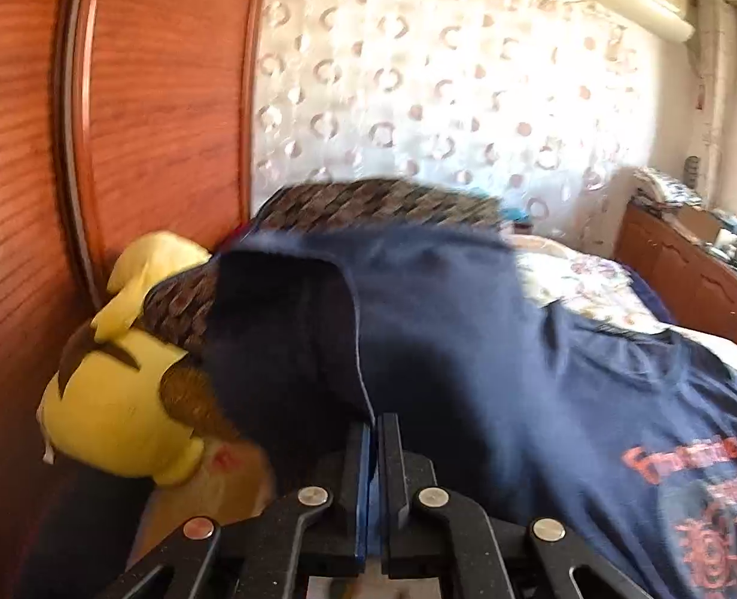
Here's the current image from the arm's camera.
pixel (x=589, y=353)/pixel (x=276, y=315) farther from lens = Pixel (x=589, y=353)
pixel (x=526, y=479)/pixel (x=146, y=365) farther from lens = Pixel (x=146, y=365)
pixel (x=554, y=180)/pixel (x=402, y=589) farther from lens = Pixel (x=554, y=180)
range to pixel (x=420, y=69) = 169.1 centimeters
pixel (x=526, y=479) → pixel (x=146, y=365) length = 40.9 centimeters
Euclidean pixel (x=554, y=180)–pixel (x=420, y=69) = 97.6 centimeters
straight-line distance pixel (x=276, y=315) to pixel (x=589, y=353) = 32.0 centimeters
